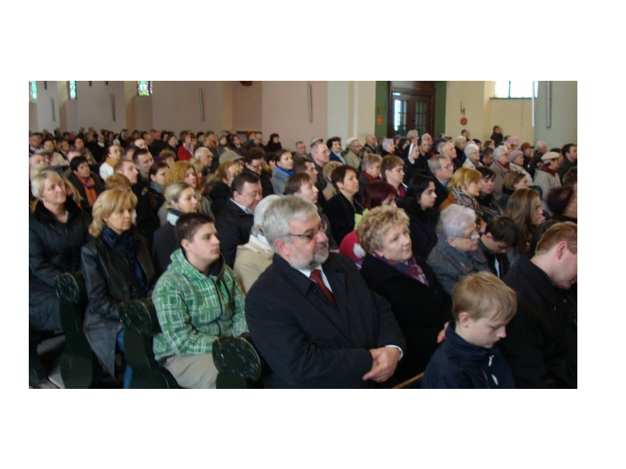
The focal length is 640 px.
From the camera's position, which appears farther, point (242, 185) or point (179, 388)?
point (242, 185)

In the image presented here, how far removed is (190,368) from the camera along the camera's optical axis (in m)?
3.19

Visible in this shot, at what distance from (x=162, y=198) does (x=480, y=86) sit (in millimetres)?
14295

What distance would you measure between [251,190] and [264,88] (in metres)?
10.9

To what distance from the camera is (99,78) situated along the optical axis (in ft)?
10.5

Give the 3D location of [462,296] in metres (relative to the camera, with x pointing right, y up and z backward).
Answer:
(0.57, -0.24, -2.45)

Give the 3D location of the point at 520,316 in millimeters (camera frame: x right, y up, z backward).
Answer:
(859, -340, -2643)

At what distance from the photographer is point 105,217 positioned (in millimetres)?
3825

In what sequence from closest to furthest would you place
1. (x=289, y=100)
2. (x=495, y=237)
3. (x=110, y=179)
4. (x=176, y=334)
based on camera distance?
(x=176, y=334) → (x=495, y=237) → (x=110, y=179) → (x=289, y=100)

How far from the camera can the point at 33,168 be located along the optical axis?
526 cm

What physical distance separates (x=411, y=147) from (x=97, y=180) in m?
4.57

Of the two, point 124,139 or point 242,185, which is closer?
point 242,185

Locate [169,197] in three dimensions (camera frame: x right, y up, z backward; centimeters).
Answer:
(-104, 27, -459)

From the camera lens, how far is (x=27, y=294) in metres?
2.83

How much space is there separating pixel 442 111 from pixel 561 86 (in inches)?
554

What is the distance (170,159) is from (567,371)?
5.01m

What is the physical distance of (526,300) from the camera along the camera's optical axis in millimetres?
2714

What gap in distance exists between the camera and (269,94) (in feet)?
48.0

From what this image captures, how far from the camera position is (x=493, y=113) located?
19.3 metres

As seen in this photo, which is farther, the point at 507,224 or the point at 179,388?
the point at 507,224

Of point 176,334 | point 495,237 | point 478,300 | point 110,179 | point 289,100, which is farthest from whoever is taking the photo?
point 289,100

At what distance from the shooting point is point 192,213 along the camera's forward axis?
3297 millimetres

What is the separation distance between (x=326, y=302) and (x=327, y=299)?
0.02 metres
